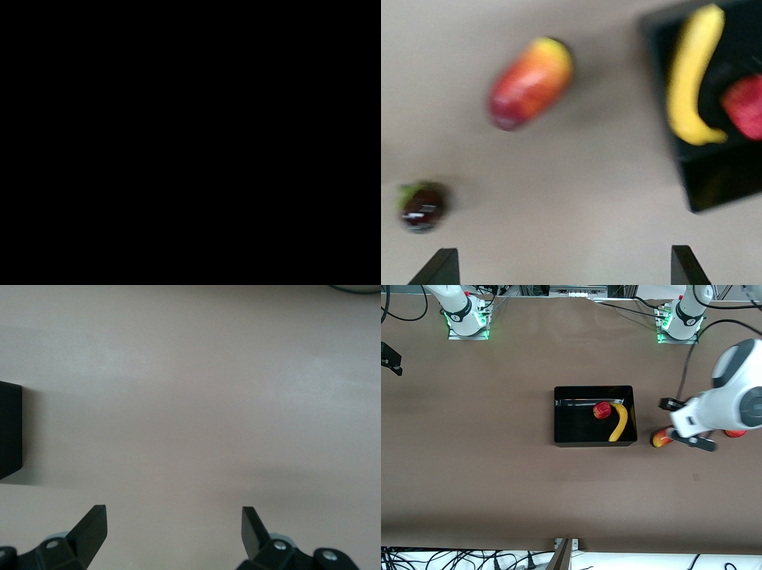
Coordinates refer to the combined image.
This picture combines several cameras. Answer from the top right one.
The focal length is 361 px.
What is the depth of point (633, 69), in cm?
45.9
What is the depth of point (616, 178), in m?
0.53
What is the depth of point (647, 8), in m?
0.43
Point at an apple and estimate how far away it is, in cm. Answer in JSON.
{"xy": [757, 106], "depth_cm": 44.7}
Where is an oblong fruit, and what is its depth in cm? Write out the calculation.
Position in the image: (531, 82)
Opposite edges: (509, 64), (550, 105)
Size in pixels = sqrt((550 - 509)^2 + (105 - 64)^2) = 58 px
True size: about 6.5 cm
Depth = focal length * true size / size in pixels = 361 * 6.5 / 58 = 40.5 cm
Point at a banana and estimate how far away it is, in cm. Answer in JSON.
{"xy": [692, 73], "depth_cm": 42.9}
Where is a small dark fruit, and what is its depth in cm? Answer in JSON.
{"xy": [423, 206], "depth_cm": 45.2}
